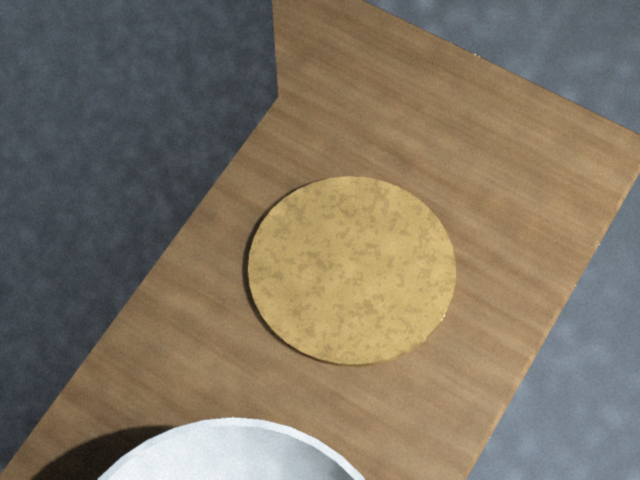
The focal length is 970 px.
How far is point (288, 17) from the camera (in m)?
0.53
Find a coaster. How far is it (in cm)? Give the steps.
Location: (352, 271)
Edges: (248, 271), (455, 271)
Apparent size = 455 − 248 = 207 px
Real size ≈ 9.8 cm
Depth = focal length × real size / apparent size = 970 × 9.8 / 207 = 45.9 cm
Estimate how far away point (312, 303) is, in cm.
44.8
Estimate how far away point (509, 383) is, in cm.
43.4
